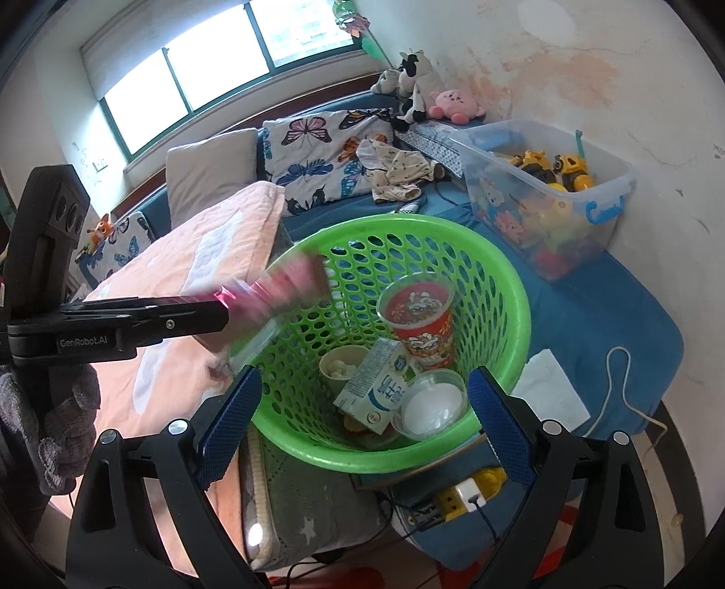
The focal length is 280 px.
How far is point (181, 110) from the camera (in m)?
1.43
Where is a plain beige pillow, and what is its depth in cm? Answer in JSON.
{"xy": [210, 170], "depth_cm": 103.7}
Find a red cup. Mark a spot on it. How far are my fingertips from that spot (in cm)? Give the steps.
Where the fingertips would meet: pixel (367, 369), depth ~ 12.9 cm
Red cup: pixel (413, 305), depth ~ 32.2 cm
Ahead = object depth - fingertip depth = 32.2 - 12.9 = 19.3 cm
Right of the fingertips ~ 5.6 cm
Down from the fingertips ~ -2.1 cm
Distance = sqrt(ahead**2 + right**2 + down**2) = sqrt(19.3**2 + 5.6**2 + (-2.1)**2) = 20.2 cm
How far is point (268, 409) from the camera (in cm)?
19.3
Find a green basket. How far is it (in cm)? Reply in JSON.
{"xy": [368, 252], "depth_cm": 34.5}
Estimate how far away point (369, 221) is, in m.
0.32
